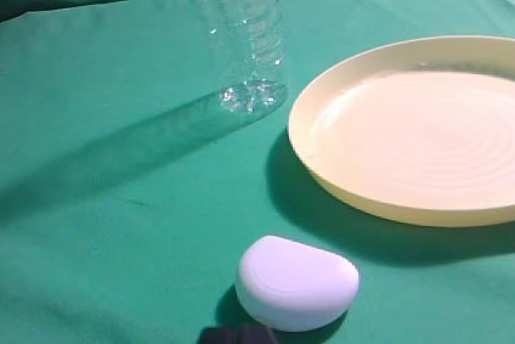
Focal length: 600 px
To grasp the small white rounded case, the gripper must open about 56 mm.
